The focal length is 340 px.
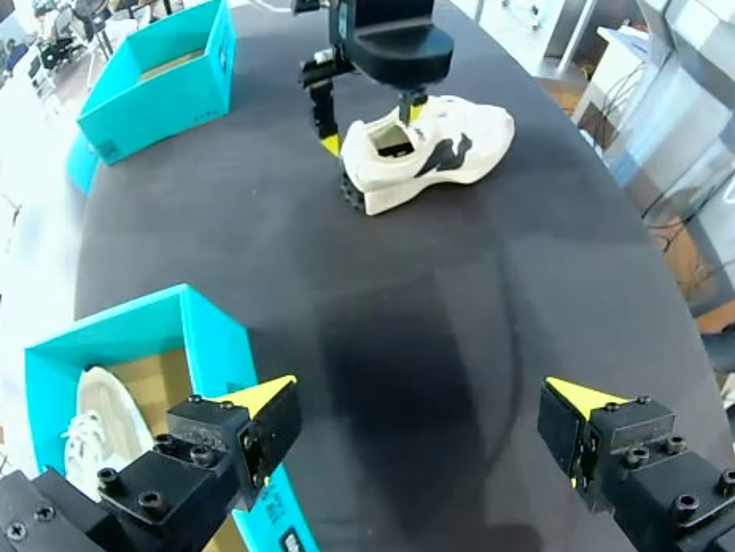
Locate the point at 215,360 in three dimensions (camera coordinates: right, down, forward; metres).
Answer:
(-0.141, 0.077, 0.280)

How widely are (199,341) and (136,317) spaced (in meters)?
0.087

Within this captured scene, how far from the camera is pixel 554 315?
38.3 cm

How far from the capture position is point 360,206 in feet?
1.456

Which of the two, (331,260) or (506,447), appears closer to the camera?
(506,447)

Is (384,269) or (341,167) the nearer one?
(384,269)

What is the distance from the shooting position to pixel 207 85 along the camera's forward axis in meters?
0.474

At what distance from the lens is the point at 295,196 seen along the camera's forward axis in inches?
18.34

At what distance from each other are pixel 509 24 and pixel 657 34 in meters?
2.234

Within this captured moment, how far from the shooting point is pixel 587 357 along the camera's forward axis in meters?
0.358

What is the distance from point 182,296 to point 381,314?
0.736 ft

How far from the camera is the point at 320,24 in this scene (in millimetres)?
685

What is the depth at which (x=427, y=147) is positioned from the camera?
15.19 inches

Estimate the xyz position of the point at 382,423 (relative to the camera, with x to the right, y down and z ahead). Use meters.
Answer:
(0.012, 0.163, 0.347)

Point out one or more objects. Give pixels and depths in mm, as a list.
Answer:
- shoe (439, 151): 397 mm

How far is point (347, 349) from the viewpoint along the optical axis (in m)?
0.381

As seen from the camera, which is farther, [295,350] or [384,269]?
[384,269]

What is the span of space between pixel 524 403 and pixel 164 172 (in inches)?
25.81
